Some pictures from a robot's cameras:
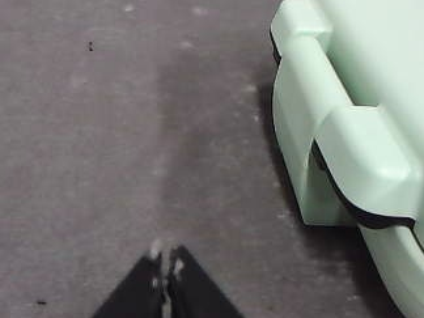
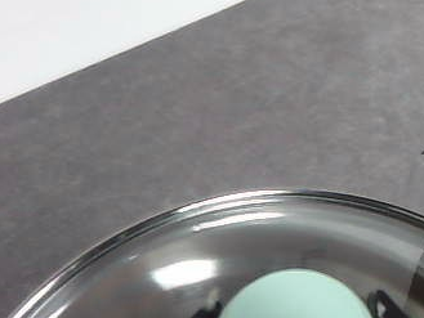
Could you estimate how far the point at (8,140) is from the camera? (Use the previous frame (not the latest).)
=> 33.7 cm, roughly.
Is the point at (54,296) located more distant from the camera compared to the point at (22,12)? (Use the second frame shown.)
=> No.
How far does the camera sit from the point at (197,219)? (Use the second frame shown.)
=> 18.9 cm or so.
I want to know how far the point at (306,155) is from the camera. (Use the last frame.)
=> Close to 43.5 cm.
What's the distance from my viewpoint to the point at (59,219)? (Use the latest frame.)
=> The depth is 40.5 cm.
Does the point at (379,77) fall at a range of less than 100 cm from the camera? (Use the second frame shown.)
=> Yes.
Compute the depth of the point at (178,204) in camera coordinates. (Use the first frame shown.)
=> 31.3 cm from the camera.
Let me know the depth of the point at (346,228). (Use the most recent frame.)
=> Around 18.3 cm.
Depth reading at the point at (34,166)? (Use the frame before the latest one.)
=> Estimated at 32.2 cm.
